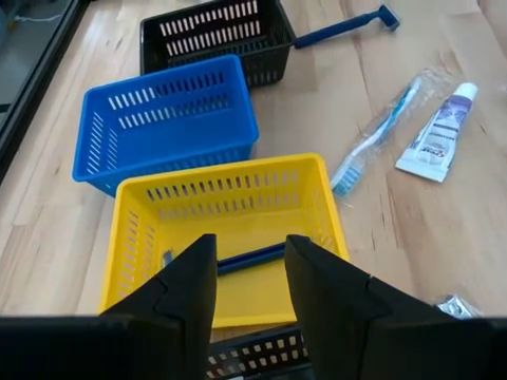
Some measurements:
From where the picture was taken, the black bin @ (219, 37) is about 41.1 cm away.
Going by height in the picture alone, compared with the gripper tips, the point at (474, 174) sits higher.
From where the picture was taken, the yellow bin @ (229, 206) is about 28.0 cm away.
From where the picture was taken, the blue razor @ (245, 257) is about 26.1 cm away.
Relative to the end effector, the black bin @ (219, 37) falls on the left.
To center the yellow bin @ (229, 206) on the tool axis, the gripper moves 0.4 cm to the left and 5.0 cm down.
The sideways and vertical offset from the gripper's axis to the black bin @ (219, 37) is 1.4 cm to the left and 9.2 cm up.
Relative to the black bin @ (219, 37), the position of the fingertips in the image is lower.
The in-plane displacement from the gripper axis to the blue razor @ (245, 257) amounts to 0.8 cm to the right and 7.9 cm down.
